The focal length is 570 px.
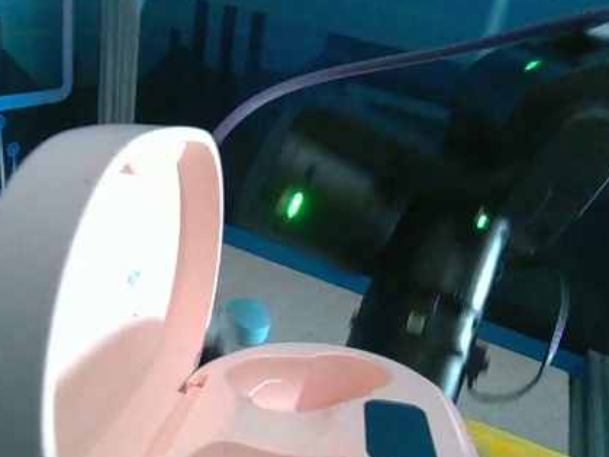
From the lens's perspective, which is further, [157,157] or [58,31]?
[58,31]

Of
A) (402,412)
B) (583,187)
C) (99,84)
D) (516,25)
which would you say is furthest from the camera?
(99,84)

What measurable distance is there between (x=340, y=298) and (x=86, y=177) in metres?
0.669

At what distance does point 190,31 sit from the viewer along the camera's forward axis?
783 millimetres

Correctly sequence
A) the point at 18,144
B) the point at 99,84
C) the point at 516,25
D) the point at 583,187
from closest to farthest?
the point at 583,187 < the point at 516,25 < the point at 18,144 < the point at 99,84

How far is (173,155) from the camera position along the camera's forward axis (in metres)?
0.080

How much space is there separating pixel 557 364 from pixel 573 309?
0.230 ft

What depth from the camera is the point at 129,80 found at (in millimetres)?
836

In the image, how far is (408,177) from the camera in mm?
240

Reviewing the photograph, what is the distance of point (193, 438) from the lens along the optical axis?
65 millimetres

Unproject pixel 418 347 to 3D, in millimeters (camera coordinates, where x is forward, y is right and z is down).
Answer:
(238, 48, 50)

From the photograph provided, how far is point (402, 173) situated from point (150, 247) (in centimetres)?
17.4

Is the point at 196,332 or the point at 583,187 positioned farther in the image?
the point at 583,187

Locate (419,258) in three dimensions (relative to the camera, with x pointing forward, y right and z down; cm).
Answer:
(25.0, 5.1, 1.4)

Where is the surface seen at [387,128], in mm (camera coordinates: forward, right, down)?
(241, 35, -42)

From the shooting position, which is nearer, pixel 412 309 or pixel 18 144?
pixel 412 309

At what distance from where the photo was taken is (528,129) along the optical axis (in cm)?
22.1

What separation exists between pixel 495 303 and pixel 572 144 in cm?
54.7

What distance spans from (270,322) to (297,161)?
423mm

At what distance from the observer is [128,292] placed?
0.250ft

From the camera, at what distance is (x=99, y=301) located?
0.069 meters

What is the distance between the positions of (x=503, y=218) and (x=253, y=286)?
1.622 ft

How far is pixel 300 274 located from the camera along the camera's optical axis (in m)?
0.743
